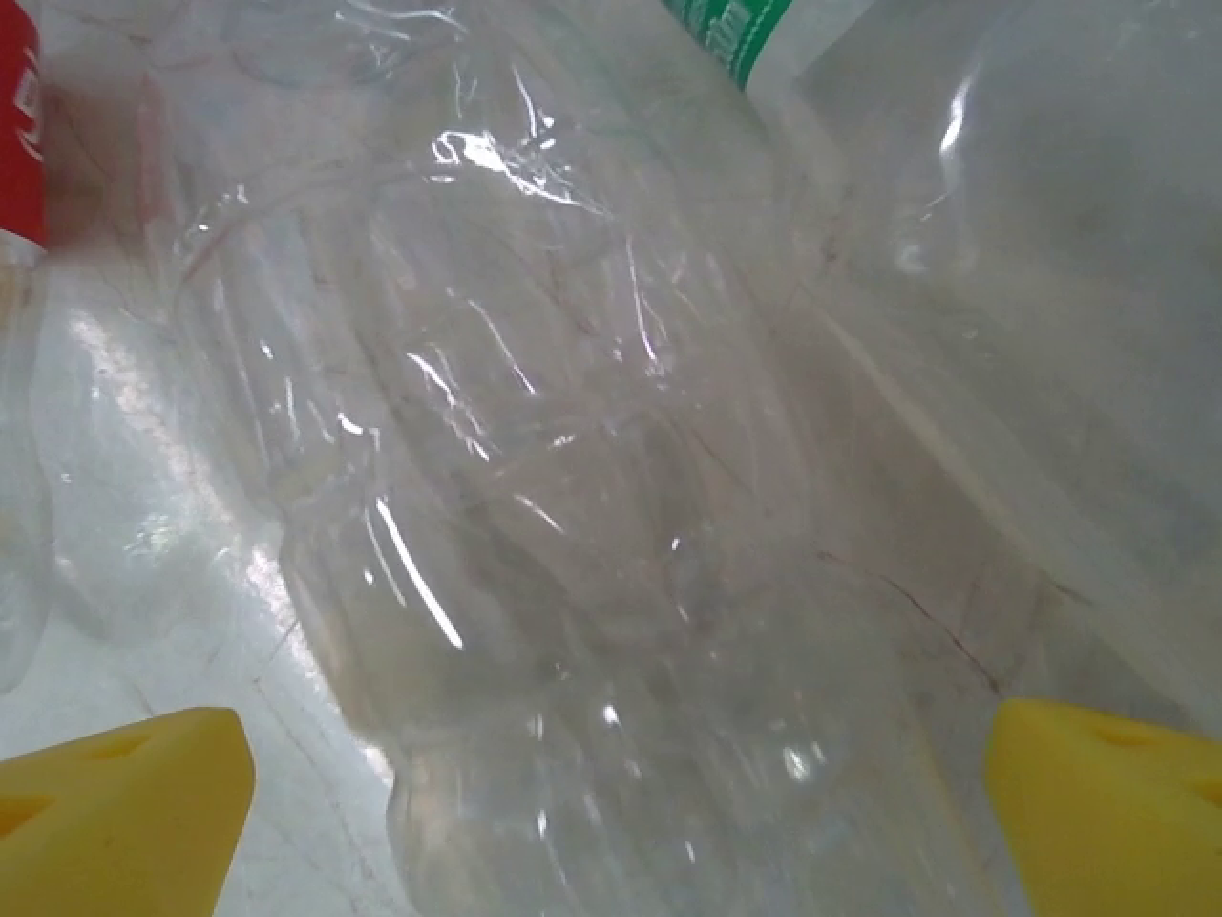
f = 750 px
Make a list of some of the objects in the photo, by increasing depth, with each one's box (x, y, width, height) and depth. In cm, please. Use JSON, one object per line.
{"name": "clear plastic bottle", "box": [666, 0, 556, 730], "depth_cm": 11.8}
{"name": "clear plastic bottle", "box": [143, 0, 848, 917], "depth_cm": 12.2}

